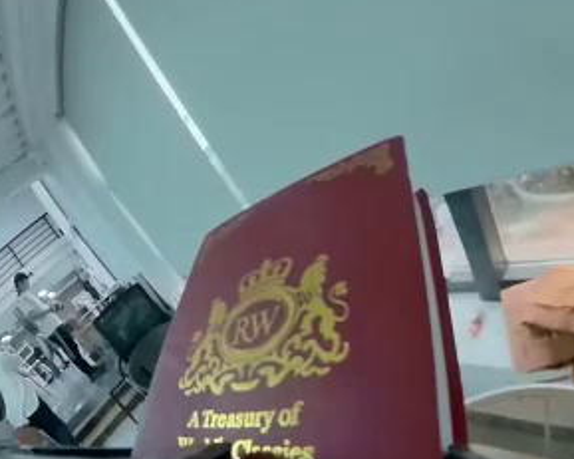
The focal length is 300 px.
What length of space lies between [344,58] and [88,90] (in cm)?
181.2

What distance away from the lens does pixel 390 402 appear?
70mm

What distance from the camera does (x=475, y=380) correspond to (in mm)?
631

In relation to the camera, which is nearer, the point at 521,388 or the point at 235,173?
the point at 521,388

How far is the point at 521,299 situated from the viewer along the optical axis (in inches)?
24.74

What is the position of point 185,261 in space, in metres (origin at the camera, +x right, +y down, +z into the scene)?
(-0.779, 0.226, 2.296)

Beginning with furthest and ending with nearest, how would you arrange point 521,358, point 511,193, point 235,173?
point 235,173 → point 511,193 → point 521,358

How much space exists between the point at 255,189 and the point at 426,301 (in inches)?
45.10

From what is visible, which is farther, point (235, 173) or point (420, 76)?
point (235, 173)

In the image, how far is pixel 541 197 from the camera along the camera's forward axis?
0.666 metres

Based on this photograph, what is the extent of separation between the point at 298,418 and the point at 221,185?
1.334 m

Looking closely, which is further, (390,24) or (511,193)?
(511,193)

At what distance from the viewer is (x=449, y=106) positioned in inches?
22.62

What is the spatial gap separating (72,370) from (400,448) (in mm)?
5403

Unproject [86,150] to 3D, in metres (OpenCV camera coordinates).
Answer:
(-1.731, -0.738, 2.477)

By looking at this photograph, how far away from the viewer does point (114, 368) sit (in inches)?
121.39

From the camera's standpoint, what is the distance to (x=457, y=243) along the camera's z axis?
0.939m

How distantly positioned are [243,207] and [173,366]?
1.231 m

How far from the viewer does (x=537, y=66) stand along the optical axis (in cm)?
41.9

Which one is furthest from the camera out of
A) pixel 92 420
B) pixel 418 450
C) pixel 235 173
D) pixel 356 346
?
pixel 92 420

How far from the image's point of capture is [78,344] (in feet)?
12.109

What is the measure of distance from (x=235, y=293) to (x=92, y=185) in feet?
9.739

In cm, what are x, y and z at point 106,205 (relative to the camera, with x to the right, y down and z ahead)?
(-158.9, -25.7, 256.9)
